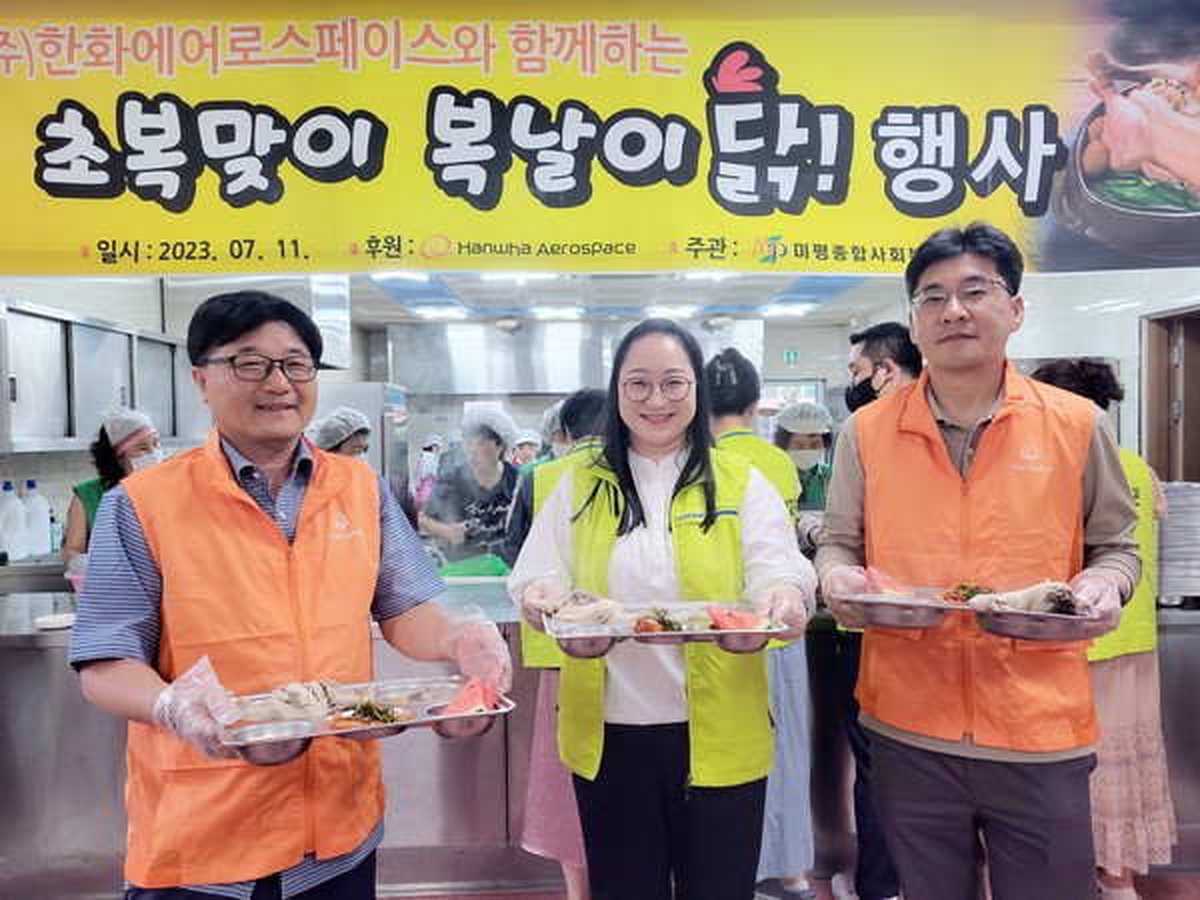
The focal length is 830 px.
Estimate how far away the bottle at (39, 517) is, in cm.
330.0
